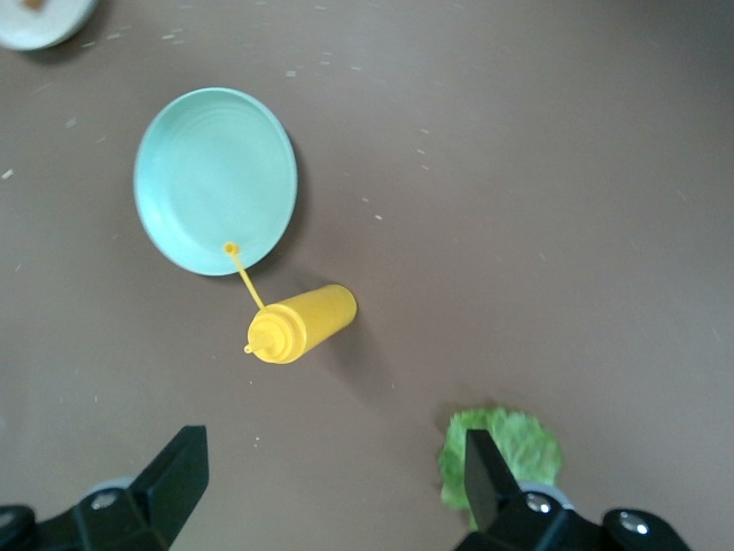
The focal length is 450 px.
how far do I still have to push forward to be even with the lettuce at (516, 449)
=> Roughly 24.4 cm ahead of the tips.
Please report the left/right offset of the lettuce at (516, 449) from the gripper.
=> 15.4 cm right.
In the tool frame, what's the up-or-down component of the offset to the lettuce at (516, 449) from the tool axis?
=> That's 13.4 cm down, gripper frame.
